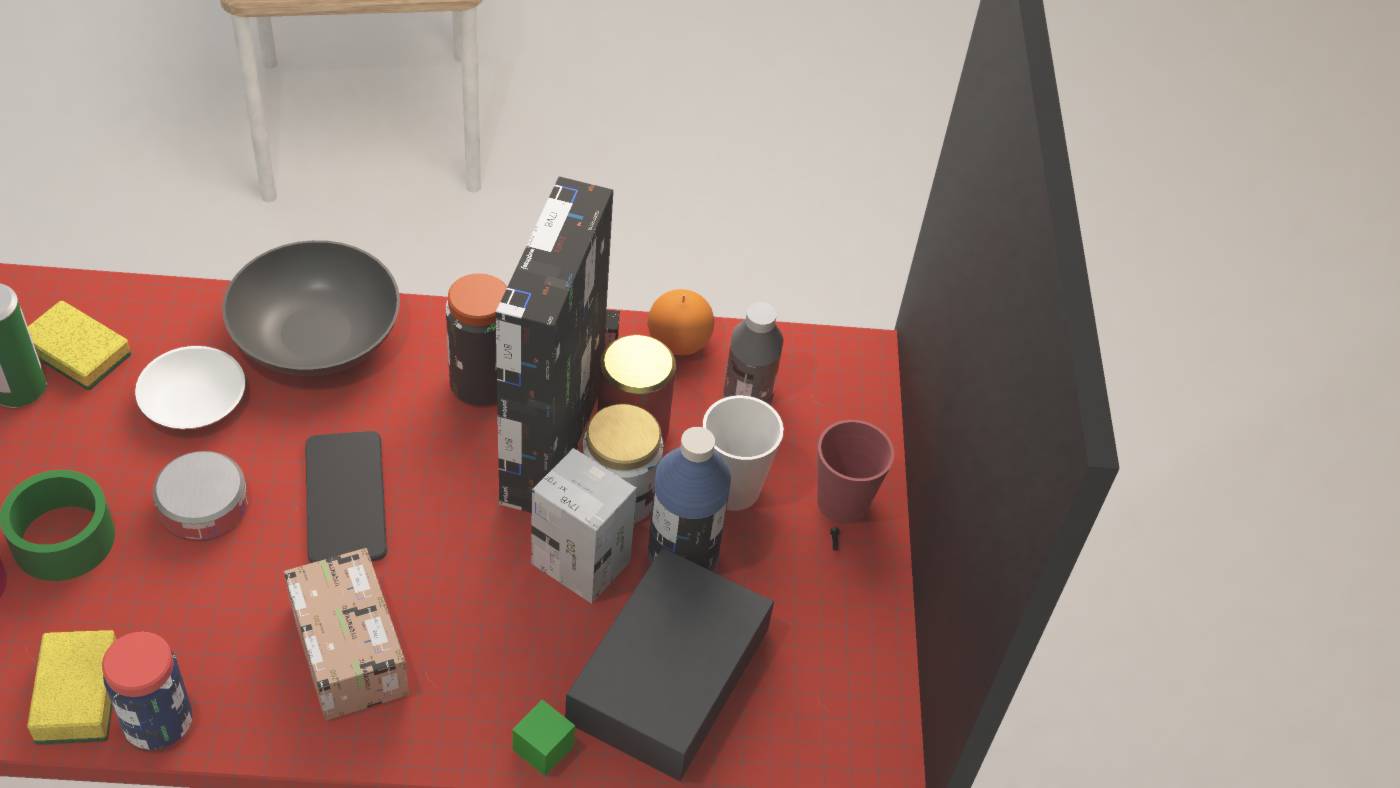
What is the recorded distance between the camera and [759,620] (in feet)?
5.01

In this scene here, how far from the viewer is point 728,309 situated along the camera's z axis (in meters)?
3.05

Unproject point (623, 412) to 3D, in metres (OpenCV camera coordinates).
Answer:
(-0.073, 0.018, 1.597)

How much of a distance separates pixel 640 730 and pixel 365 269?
0.62 meters

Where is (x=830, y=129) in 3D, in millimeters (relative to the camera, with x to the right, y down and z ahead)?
(263, -534, 3376)

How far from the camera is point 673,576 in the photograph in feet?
5.08

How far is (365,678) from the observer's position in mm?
1456

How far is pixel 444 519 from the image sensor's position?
162.9cm

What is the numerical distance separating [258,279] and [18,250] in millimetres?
1449

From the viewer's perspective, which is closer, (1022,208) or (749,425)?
(1022,208)

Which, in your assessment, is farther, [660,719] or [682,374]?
[682,374]

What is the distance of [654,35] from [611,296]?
74.9 cm

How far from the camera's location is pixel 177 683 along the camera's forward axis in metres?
1.41

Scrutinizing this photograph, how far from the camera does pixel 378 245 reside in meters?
3.07

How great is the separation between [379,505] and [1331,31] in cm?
285.7

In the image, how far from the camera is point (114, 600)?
5.063ft

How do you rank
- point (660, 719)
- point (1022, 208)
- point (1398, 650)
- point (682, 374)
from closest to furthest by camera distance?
point (1022, 208)
point (660, 719)
point (682, 374)
point (1398, 650)
